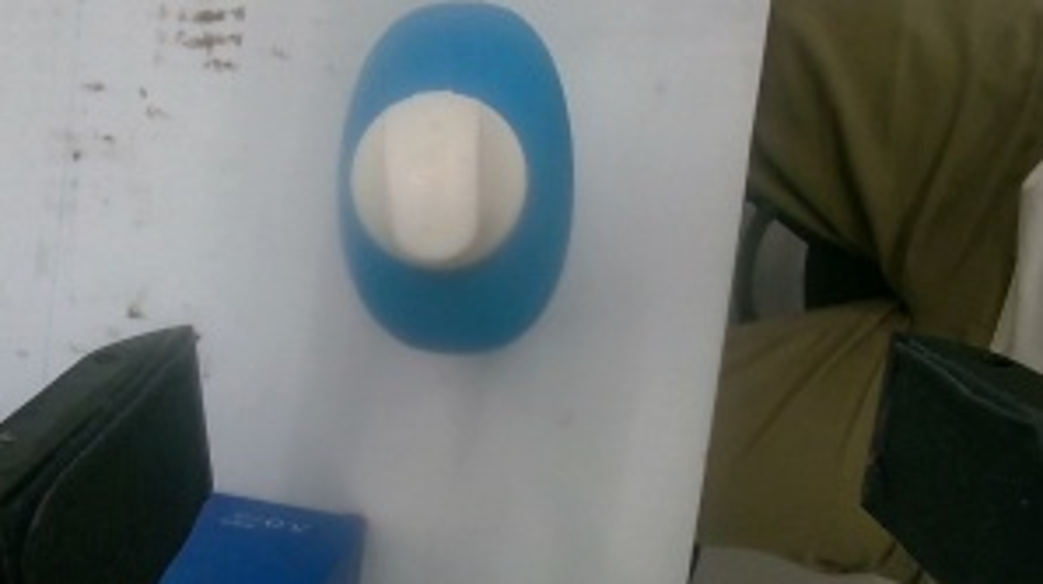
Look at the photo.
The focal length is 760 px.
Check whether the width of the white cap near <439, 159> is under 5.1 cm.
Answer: yep
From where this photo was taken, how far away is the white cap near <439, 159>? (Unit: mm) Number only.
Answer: 132
